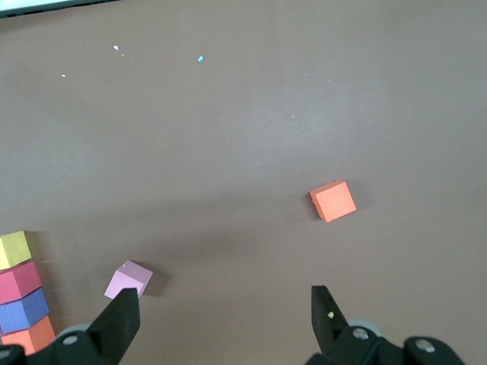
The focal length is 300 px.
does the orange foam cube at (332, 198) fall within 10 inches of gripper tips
no
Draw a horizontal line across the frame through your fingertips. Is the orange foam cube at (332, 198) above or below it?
above
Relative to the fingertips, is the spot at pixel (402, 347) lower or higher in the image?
lower
